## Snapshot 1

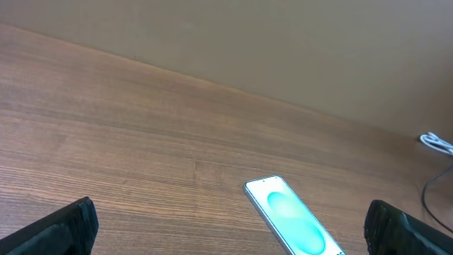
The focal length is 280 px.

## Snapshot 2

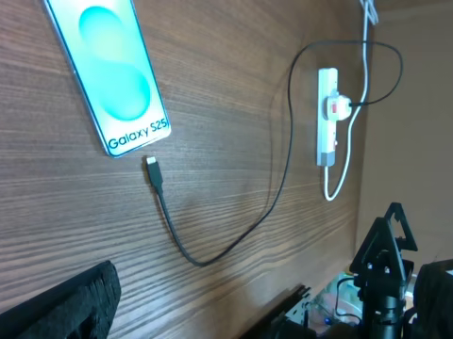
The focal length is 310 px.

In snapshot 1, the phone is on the right.
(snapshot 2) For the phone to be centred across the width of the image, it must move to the right.
